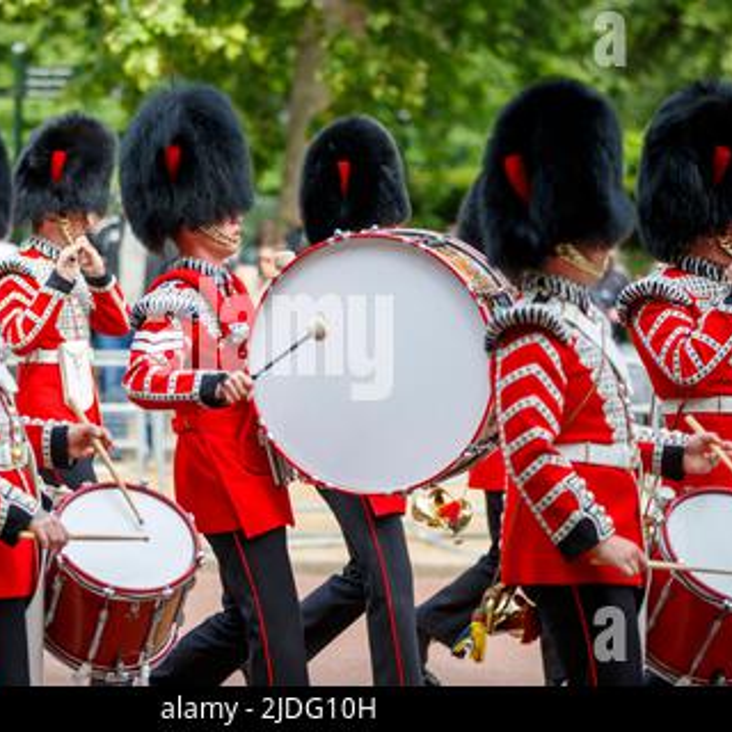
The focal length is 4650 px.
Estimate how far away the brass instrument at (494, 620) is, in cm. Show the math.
Edge pixels: (520, 589), (475, 662)
Physical size ≈ 21.1 cm
Apparent size = √((520 − 475)² + (662 − 589)²) = 86 px
Distance = focal length × physical size ÷ apparent size = 4650 × 21.1 ÷ 86 = 1140.9 cm
